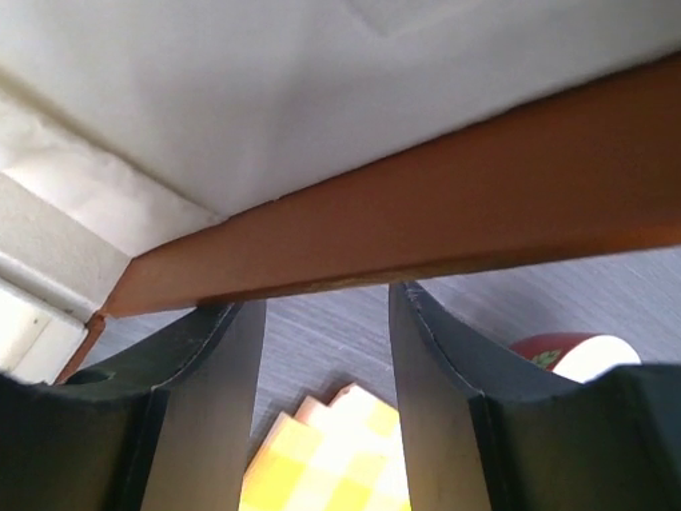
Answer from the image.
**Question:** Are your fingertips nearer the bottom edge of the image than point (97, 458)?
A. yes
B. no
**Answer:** B

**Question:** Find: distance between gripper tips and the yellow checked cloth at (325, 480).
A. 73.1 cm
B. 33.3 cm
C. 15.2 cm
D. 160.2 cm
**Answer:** C

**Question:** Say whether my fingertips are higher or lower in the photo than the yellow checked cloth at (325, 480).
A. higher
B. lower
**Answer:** A

